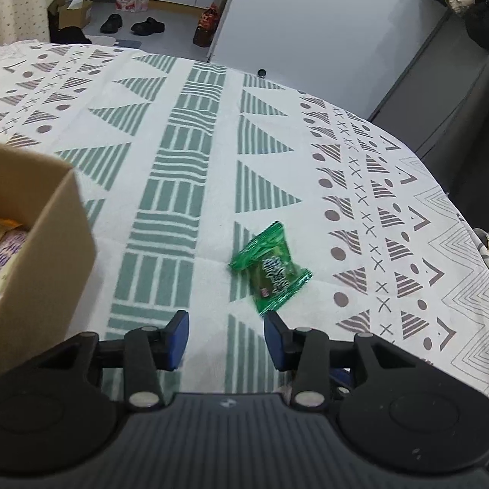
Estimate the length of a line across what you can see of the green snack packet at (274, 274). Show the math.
Actual span ≈ 5.5 cm
Edge pixels: (251, 239), (290, 298)
Span in pixels = √((290 − 251)² + (298 − 239)²) = 71 px
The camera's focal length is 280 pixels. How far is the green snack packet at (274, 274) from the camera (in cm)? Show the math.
Distance = focal length × actual span / span in pixels = 280 × 5.5 / 71 = 21.7 cm
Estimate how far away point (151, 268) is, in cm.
20.4
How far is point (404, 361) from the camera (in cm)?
7.1
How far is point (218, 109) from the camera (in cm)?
33.1
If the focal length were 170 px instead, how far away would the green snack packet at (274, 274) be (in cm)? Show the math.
Distance = focal length × actual span / span in pixels = 170 × 5.5 / 71 = 13.2 cm
